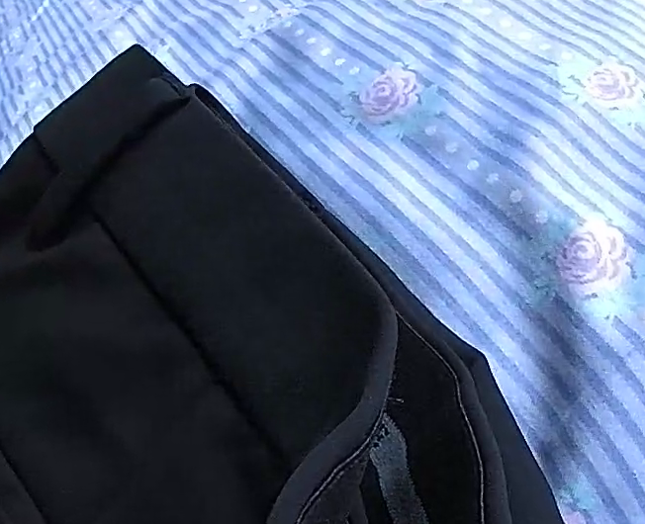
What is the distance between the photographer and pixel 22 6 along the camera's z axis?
16.94 inches

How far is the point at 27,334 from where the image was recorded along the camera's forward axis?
16.9 cm

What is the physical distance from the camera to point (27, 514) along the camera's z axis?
5.53 inches

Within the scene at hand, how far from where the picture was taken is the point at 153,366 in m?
0.15

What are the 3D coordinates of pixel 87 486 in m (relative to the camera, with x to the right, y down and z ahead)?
(-0.061, 0.053, 0.139)

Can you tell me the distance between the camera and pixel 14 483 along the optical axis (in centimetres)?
14.7

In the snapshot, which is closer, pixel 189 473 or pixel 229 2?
pixel 189 473

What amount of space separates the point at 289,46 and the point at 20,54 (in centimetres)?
22.6

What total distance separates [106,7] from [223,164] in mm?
236

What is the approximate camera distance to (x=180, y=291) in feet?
0.50

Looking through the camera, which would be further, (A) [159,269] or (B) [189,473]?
(A) [159,269]

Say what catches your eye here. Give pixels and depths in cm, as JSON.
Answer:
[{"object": "pants", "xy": [136, 403], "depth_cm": 14.5}]

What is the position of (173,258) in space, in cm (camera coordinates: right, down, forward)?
(-3.9, -0.2, 15.7)

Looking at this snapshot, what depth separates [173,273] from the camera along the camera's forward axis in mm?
155

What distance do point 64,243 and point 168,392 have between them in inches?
2.71

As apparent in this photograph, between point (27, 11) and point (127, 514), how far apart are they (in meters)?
0.43

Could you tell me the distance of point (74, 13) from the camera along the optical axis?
35.0 cm
